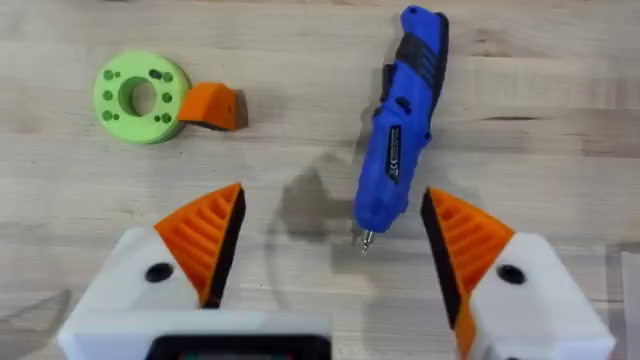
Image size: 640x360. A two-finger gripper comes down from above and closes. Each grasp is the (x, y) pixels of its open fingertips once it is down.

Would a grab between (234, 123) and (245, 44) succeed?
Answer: No

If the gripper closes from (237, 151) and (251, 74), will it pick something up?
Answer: No

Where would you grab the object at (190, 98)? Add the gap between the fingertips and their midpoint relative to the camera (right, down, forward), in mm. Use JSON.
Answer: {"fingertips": [[201, 145], [213, 68]], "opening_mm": 65, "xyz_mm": [-98, -56, 305]}

